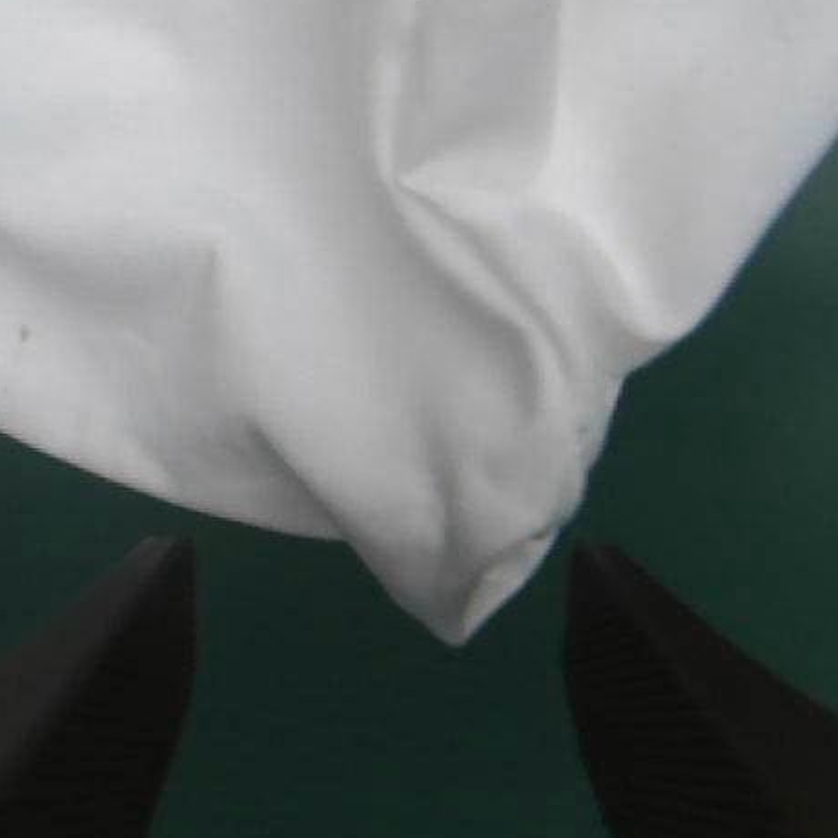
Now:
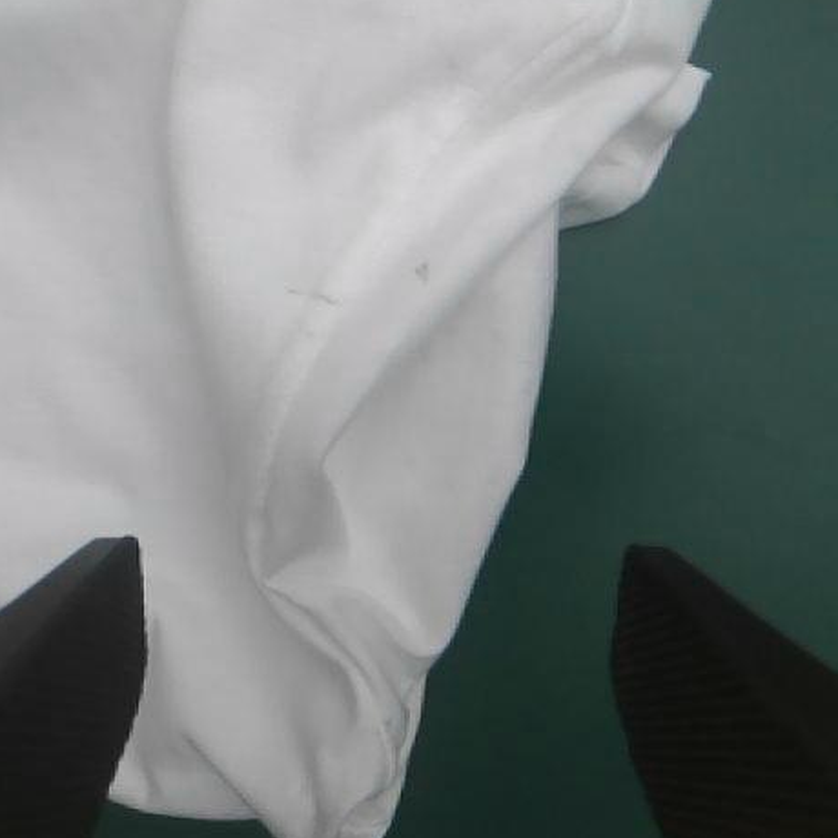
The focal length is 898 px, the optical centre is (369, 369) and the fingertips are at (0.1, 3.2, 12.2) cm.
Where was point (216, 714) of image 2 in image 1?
[297, 396]
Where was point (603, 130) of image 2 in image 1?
out of view
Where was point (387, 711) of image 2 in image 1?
[584, 409]
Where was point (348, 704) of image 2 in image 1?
[522, 392]
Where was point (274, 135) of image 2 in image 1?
out of view
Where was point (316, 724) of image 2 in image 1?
[461, 422]
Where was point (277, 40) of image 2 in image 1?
out of view
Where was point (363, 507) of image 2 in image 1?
[589, 79]
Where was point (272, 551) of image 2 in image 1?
[418, 122]
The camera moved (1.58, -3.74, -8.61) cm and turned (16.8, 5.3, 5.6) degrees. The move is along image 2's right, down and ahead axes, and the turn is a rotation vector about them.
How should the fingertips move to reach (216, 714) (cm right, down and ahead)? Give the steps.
In image 1: (297, 396)
Lens distortion: small, but the shift is too small to rely on once the turn is undone
Depth by eye ≈ 21.5 cm
Right of the camera = (x - centre x) × depth / focal length = (216 - 369) × 21.5 / 898 = -3.7 cm
Down from the camera = (y - centre y) × depth / focal length = (714 - 369) × 21.5 / 898 = 8.3 cm
From the fingertips = (right, down, depth) - fingertips = (-3.7, 8.3, 21.5) - (0.1, 3.2, 12.2) = (-3.8, 5.1, 9.3) cm
Would closing now pinch that exact spot? no
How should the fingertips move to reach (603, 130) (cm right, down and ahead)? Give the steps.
In image 1: out of view, so can't triangulate
Depth by eye ≈ 19.9 cm
Right of the camera = (x - centre x) × depth / focal length = (603 - 369) × 19.9 / 898 = 5.2 cm
Down from the camera = (y - centre y) × depth / focal length = (130 - 369) × 19.9 / 898 = -5.3 cm
From the fingertips = (right, down, depth) - fingertips = (5.2, -5.3, 19.9) - (0.1, 3.2, 12.2) = (5.1, -8.5, 7.7) cm
Would closing now pinch that exact spot? no
